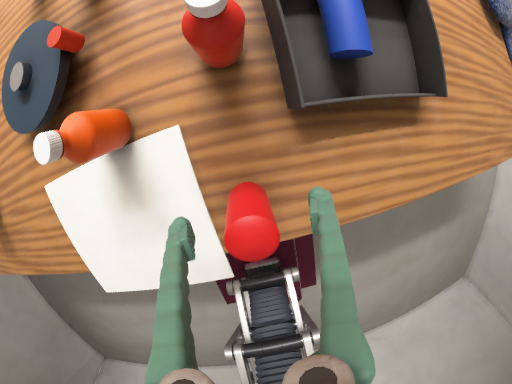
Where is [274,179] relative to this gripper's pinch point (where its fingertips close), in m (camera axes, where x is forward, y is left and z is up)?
(0.095, -0.029, 0.035)

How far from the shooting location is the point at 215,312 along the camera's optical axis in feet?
4.621

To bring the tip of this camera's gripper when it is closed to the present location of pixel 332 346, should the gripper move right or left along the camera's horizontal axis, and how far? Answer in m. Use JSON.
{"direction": "right", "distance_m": 0.026}

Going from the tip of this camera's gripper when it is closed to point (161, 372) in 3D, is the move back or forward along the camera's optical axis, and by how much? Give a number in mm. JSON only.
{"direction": "back", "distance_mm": 129}

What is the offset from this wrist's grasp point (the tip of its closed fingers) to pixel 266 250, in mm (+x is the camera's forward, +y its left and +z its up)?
(19, -15, -35)

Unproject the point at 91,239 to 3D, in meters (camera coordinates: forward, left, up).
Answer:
(0.276, 0.276, -0.080)

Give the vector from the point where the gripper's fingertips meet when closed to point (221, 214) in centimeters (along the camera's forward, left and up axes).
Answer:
(10.7, 4.1, -1.1)

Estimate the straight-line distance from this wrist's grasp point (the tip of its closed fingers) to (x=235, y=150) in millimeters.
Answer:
105

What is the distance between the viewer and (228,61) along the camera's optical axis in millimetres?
189

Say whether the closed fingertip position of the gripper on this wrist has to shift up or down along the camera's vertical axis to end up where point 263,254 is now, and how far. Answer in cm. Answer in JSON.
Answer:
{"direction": "down", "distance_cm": 3.9}

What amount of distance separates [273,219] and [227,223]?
4.3 cm

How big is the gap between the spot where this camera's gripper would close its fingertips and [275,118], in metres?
0.128

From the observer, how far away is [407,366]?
1227mm

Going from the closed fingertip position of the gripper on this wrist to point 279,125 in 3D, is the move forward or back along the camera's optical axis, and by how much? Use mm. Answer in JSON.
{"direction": "forward", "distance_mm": 70}

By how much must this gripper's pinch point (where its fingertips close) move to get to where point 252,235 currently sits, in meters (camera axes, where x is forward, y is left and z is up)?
(0.011, -0.002, -0.019)

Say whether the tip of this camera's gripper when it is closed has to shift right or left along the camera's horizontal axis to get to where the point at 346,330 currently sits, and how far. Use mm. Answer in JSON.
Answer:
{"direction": "right", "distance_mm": 32}

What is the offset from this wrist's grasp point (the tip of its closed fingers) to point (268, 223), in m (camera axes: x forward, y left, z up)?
(0.011, -0.016, -0.008)

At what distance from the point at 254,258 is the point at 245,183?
0.099 meters

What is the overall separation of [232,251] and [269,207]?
61 mm

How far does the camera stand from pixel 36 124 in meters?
0.161
